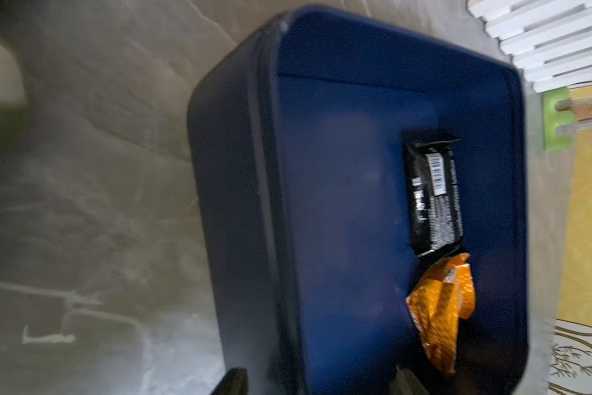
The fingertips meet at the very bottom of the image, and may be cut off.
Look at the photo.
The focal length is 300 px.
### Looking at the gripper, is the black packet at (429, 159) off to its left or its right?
right

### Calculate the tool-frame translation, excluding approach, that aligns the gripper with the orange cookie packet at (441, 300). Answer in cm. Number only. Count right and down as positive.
8.2, 4.4

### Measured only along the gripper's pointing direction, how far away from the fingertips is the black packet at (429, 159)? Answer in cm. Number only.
13.2

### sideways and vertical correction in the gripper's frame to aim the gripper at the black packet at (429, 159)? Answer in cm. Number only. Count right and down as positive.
7.7, -3.0

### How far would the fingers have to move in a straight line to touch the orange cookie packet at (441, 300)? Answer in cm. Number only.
12.8

